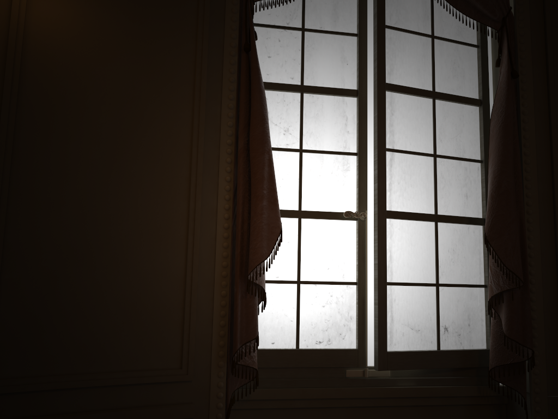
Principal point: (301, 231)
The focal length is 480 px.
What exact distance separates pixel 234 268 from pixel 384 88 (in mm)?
1113

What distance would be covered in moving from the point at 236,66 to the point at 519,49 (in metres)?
1.33

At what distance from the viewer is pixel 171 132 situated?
6.28ft

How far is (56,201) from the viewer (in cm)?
170

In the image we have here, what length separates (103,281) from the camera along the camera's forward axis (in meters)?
1.75

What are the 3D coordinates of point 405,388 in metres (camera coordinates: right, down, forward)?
(0.48, 0.72, 2.22)

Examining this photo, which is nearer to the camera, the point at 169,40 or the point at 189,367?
the point at 189,367

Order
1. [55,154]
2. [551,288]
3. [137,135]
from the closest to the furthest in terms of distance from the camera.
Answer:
[55,154]
[137,135]
[551,288]

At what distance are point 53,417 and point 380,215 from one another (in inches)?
59.1

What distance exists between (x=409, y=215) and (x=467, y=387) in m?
0.85

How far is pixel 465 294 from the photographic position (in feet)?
7.68

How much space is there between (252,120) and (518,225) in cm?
124

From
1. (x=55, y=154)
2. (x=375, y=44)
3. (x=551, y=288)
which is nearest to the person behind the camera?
(x=55, y=154)

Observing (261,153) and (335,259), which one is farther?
(335,259)

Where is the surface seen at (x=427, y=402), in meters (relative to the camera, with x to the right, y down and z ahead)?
(0.59, 0.80, 2.25)

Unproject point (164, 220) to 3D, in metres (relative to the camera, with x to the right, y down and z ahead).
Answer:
(-0.53, -0.05, 1.87)

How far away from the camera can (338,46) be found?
2429mm

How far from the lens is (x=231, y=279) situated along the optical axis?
1.94 metres

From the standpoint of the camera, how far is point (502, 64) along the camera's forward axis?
228 centimetres

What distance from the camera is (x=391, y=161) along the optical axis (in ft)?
7.51

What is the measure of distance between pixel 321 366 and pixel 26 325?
1.20 meters

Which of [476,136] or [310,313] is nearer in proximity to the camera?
[310,313]

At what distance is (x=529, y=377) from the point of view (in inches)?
82.7
